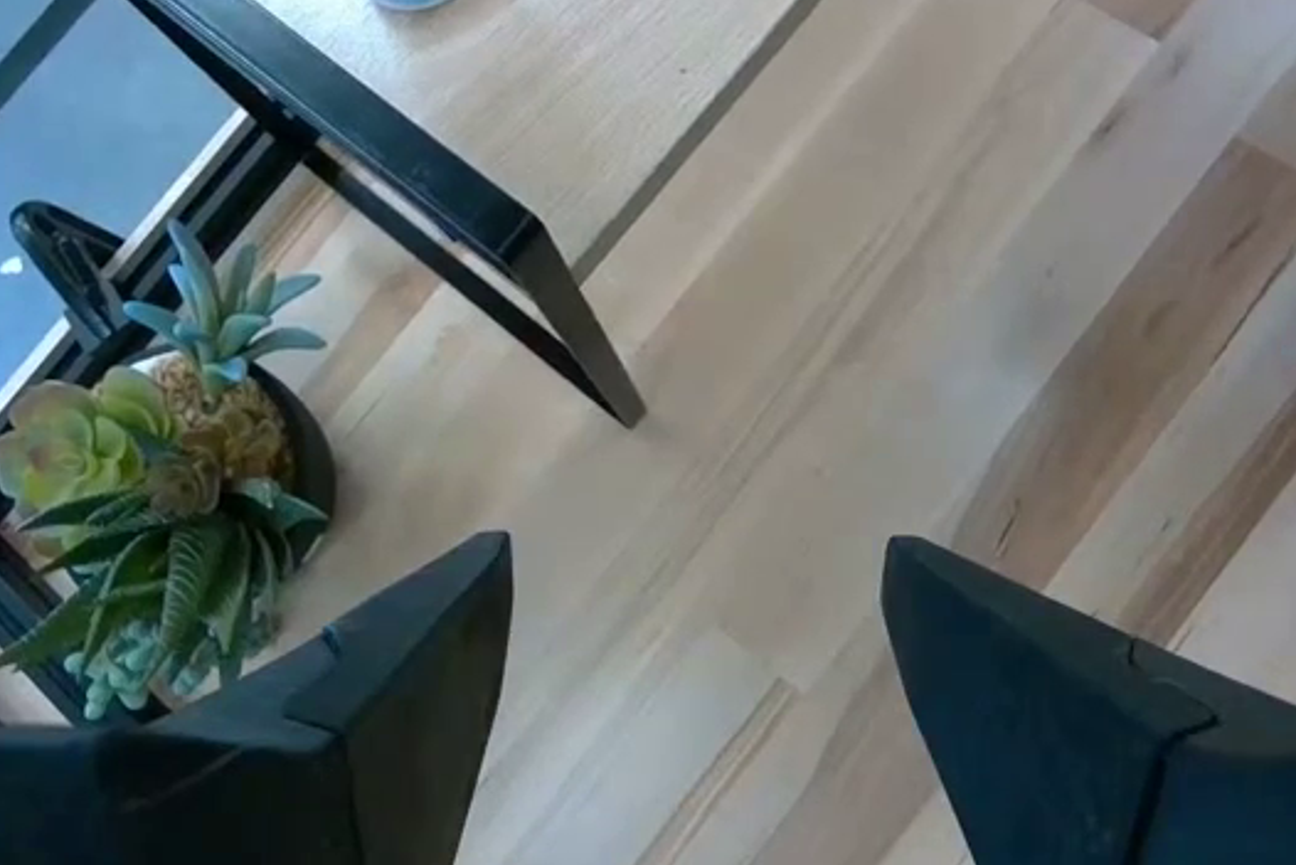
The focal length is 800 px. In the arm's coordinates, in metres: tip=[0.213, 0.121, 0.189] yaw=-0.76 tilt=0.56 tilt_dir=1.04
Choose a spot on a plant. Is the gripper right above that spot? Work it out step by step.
Plant: pixel (158, 489)
Where the gripper would land: (745, 588)
Error right in the image ≈ -0.173 m
Error up in the image ≈ 0.029 m
Image right, in the arm's axes = (cos(yaw), sin(yaw)) = (cos(-0.76), sin(-0.76)) = (0.725, -0.689)
Image up, in the arm's axes = (-sin(yaw), cos(yaw)) = (0.689, 0.725)
Move = error right × image right + error up × image up = -0.173 × (0.725, -0.689) + 0.029 × (0.689, 0.725) = (-0.105, 0.140) m
New position = tip + move = (0.213, 0.121) + (-0.105, 0.140) = (0.108, 0.261) m
Distance to move = √((-0.105)² + 0.140²) = 0.175 m
Lined up (within 0.02 m)? 0.175 ≥ 0.02, so no
